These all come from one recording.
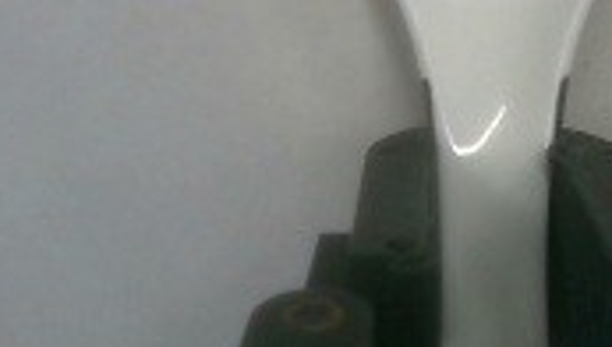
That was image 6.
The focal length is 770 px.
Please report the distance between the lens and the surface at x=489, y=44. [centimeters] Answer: About 9.1cm
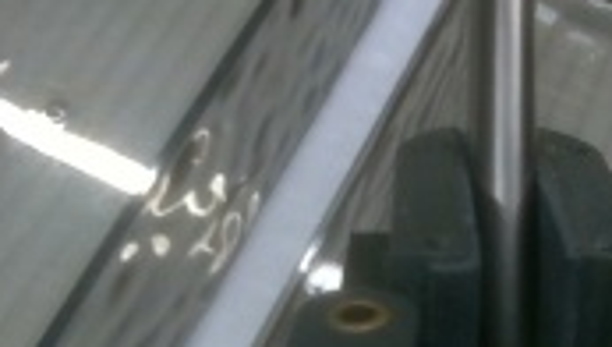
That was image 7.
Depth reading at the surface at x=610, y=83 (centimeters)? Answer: About 24.5cm
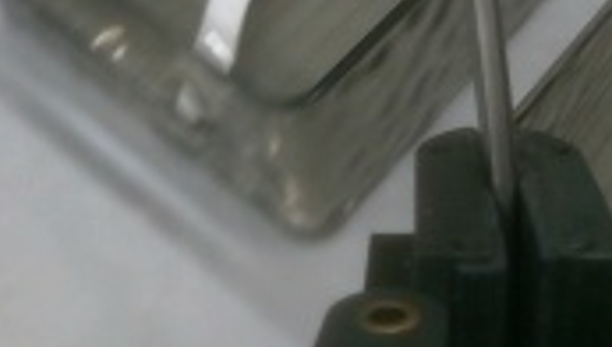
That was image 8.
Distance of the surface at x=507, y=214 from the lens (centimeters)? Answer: About 8.5cm
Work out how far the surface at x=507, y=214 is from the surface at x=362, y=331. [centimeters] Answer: About 2.6cm
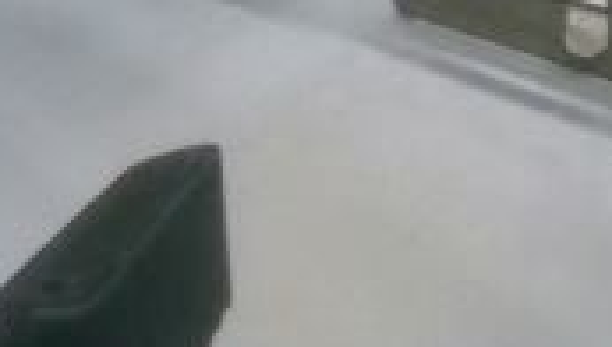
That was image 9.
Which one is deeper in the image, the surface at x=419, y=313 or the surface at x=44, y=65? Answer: The surface at x=44, y=65
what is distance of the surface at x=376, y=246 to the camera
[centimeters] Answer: About 24.3cm
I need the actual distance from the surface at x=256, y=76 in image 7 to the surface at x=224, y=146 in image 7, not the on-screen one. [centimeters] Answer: About 1.9cm
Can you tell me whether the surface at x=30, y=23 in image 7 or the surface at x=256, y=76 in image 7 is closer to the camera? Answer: The surface at x=256, y=76 in image 7
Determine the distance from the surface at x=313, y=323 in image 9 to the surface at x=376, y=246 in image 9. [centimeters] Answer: About 3.2cm
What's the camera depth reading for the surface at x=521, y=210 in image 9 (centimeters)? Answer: About 23.6cm
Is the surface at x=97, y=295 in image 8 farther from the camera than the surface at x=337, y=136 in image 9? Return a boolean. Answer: False
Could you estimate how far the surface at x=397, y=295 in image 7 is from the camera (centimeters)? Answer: About 7.2cm
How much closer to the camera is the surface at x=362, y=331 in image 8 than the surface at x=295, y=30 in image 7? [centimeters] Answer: 13.3cm
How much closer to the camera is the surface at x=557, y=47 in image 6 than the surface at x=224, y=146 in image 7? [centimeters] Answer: 10.1cm
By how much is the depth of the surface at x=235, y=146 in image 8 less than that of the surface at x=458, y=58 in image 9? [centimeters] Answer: 9.2cm
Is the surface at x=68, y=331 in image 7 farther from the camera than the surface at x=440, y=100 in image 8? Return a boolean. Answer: False
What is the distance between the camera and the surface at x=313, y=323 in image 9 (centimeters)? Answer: About 22.9cm
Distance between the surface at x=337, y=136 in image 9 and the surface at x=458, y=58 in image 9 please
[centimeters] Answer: About 5.9cm
